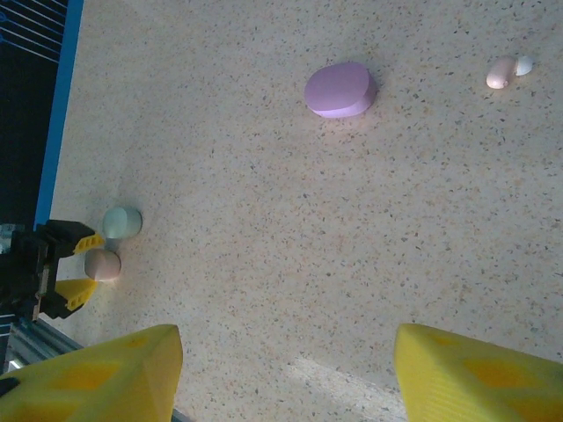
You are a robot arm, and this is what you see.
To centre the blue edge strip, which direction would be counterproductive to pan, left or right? right
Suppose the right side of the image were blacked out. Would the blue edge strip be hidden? no
